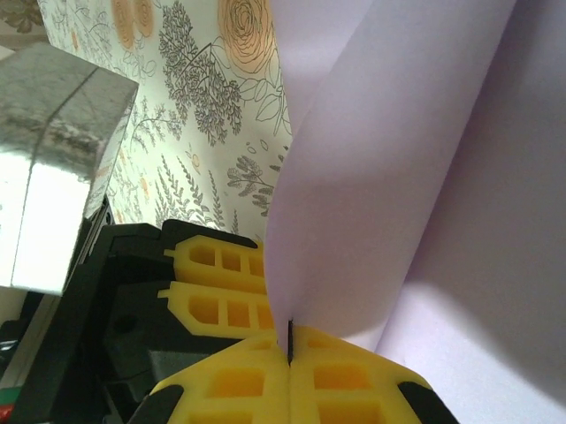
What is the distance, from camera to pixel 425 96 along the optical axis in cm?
6.2

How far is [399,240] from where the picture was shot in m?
0.081

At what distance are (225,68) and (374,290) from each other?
11.0 cm

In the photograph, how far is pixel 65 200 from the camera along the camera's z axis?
7.0cm

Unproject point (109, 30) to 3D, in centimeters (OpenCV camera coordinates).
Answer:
(-13.2, -13.5, 25.5)

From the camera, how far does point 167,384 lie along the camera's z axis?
0.204 ft

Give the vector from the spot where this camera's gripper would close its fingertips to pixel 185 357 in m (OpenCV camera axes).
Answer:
(-0.029, 0.005, 0.002)

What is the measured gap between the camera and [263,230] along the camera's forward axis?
160mm

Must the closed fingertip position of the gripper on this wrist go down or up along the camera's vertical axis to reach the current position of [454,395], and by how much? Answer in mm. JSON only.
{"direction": "down", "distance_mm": 18}

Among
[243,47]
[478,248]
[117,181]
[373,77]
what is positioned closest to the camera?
[373,77]

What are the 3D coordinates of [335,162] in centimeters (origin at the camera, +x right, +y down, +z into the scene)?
(1.0, -1.0, 6.7)

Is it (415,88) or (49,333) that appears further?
(49,333)

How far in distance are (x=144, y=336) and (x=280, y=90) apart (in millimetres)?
90

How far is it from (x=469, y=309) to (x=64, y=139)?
0.100 m

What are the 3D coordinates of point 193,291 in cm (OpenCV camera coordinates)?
(-3.0, 2.6, 11.3)

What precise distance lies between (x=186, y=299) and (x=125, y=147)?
0.253 metres

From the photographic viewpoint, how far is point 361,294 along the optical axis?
0.087 m

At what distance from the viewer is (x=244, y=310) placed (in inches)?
4.63

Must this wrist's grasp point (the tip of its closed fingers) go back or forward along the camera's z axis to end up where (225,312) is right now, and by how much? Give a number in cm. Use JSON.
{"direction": "forward", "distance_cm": 1.8}

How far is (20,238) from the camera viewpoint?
7.5 cm

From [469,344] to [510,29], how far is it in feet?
0.246

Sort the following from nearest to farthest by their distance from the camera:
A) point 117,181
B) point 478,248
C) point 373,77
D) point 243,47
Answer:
point 373,77 → point 478,248 → point 243,47 → point 117,181

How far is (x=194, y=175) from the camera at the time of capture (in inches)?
8.09

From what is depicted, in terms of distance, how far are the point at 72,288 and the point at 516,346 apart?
0.119m

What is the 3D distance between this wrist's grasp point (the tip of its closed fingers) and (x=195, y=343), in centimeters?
2.7

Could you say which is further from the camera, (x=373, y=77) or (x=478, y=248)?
(x=478, y=248)

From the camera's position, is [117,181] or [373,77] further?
[117,181]
